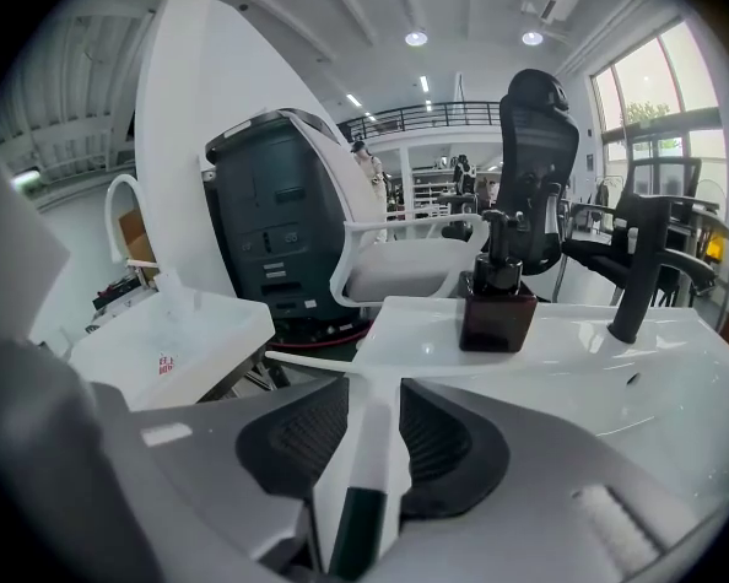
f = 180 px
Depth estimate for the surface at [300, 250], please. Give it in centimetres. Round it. 70 cm
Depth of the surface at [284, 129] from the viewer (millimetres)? 508 mm
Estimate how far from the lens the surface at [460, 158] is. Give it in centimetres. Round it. 257 cm
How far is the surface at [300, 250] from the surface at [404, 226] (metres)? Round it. 0.47 m
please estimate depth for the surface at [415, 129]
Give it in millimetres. 3892 mm
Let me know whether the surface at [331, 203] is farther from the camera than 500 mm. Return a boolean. true
